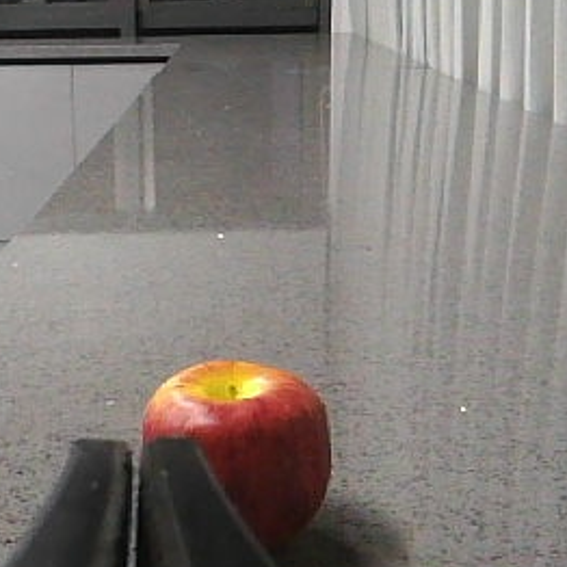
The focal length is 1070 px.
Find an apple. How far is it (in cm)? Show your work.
Location: (256, 418)
Endpoints: (180, 373), (323, 495)
Size in the image = √((323 − 180)² + (495 − 373)²) = 188 px
Actual size ≈ 6.9 cm
Depth = focal length × actual size / size in the image = 1070 × 6.9 / 188 = 39.3 cm
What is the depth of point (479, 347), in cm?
61.8
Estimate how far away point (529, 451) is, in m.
0.477
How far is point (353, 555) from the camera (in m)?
0.394
